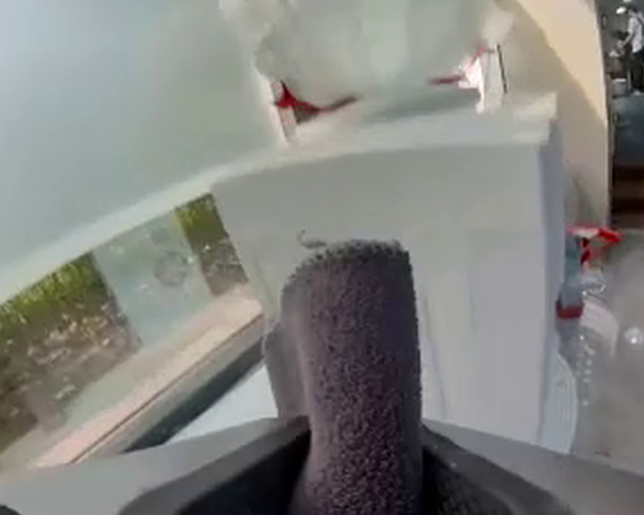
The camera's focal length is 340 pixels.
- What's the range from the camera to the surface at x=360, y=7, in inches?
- That's 8 inches.
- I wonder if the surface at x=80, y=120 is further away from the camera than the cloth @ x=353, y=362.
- Yes
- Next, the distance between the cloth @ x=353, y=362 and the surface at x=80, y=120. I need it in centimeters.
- The distance is about 70 centimeters.
